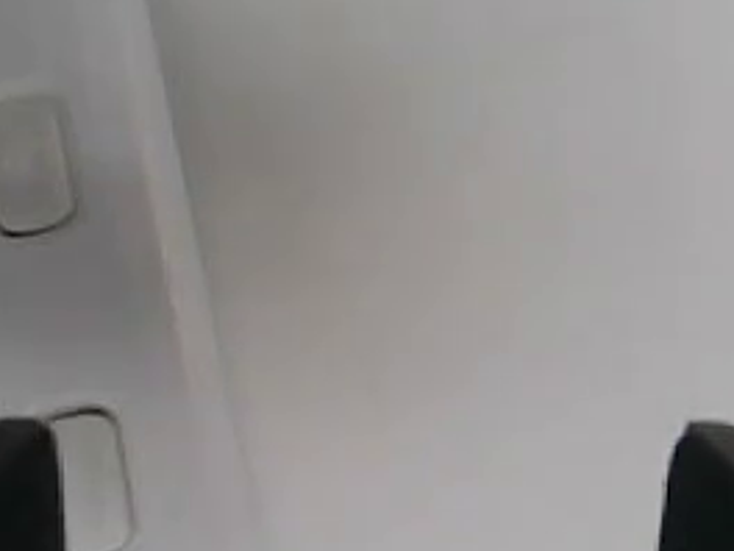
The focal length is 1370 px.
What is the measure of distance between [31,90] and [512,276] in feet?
0.240

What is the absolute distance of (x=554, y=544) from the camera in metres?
0.196

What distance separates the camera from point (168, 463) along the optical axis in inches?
6.97

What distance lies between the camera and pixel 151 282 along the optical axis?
180mm

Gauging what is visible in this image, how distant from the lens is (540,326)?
19.9 cm

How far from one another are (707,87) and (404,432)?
6.7cm

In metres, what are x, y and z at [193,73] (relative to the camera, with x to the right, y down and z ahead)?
(-0.026, -0.031, 0.207)

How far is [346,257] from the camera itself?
20.2 cm

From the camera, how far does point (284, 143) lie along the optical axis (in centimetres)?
20.5

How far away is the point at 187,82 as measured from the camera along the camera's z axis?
20.7cm

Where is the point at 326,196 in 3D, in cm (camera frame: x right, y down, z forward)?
(-0.6, -1.2, 20.4)

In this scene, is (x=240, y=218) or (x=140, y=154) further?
(x=240, y=218)

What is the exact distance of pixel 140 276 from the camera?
7.07 inches

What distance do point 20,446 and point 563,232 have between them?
4.29 inches

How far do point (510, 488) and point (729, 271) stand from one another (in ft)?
0.145

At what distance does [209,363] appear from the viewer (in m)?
0.193

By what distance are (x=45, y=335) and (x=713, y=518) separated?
0.099 m

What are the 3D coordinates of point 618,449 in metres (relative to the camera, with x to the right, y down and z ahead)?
(0.036, 0.025, 0.196)

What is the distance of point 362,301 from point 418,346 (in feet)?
0.034
